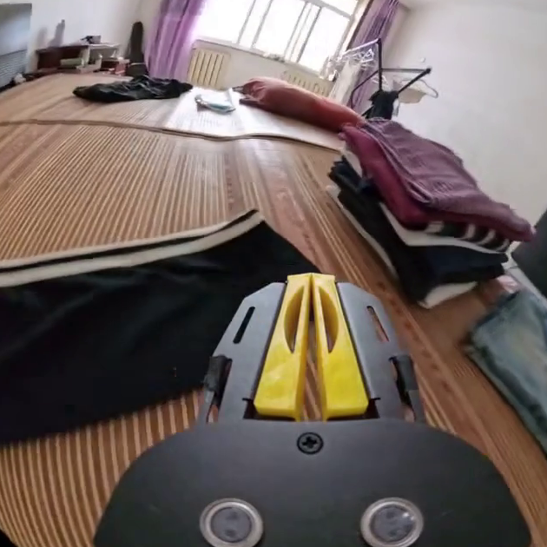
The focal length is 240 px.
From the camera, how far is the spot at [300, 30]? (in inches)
112.3

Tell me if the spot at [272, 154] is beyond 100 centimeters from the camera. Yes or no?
no

